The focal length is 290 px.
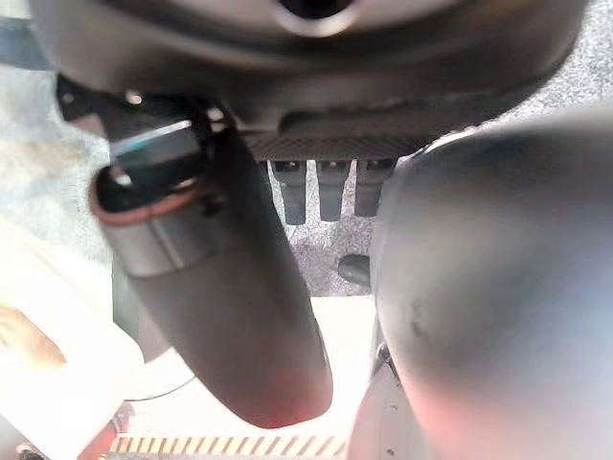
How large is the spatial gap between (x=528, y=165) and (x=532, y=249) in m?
0.03

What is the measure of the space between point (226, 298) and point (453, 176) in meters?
0.09

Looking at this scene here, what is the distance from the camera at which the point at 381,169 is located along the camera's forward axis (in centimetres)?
11.8

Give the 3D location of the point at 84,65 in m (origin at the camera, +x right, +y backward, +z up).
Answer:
(-0.039, -0.052, 0.031)

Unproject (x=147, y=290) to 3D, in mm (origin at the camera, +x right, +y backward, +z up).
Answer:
(-35, -64, -11)

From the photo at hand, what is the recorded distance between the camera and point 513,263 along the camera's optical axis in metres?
0.09

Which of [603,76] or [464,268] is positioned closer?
[464,268]

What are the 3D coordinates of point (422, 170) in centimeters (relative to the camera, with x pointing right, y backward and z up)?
(4.9, -11.8, 2.9)

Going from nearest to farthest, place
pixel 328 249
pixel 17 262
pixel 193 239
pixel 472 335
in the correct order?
pixel 193 239 < pixel 472 335 < pixel 17 262 < pixel 328 249

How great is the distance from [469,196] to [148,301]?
0.10 m

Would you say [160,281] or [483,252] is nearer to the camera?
[160,281]

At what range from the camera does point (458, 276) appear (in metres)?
0.09

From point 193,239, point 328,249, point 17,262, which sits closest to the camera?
point 193,239

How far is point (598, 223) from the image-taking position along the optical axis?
0.07 meters

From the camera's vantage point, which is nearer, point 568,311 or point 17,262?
point 568,311

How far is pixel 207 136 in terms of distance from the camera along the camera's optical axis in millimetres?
57

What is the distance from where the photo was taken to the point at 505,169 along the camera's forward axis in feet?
0.31

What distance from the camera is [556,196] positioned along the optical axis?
8.0cm

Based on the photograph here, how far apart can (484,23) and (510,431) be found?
94 millimetres

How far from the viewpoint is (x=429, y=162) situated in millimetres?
117

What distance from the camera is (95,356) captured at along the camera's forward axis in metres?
0.42

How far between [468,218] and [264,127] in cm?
7.5

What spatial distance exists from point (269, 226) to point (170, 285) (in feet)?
0.09
